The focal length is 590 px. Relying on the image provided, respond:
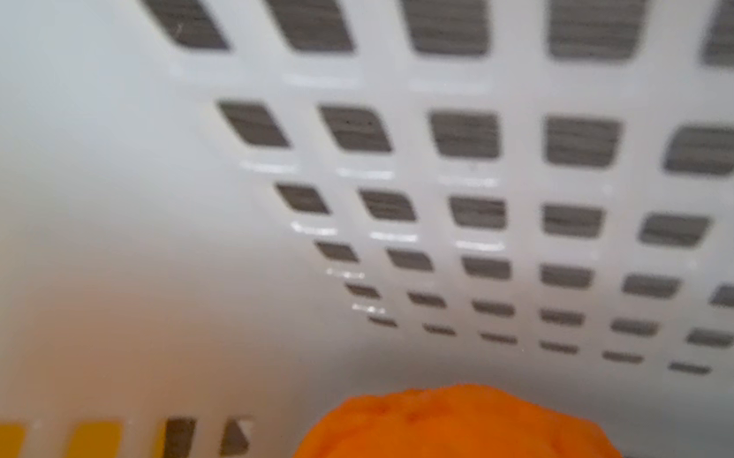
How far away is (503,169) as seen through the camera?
5.5 centimetres

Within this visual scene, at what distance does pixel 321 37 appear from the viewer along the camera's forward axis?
4.6 cm

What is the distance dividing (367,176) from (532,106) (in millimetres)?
19

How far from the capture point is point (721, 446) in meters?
0.100

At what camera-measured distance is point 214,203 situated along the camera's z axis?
0.072 metres

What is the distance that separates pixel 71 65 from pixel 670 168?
5.2 centimetres

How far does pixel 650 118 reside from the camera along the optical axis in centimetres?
4.6

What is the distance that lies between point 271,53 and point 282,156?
0.014 meters

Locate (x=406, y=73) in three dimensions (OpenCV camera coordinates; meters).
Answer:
(0.003, -0.012, 0.048)

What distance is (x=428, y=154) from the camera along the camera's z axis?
0.182 ft

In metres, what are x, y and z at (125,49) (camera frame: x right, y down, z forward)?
(-0.019, -0.014, 0.051)

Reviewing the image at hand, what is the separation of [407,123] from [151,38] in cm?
2.1

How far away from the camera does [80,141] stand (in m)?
0.061

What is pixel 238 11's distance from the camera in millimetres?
46

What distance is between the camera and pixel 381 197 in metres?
0.063

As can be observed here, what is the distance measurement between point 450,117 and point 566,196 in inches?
0.57

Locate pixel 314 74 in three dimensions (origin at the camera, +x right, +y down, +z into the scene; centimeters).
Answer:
(-0.4, -1.2, 5.0)
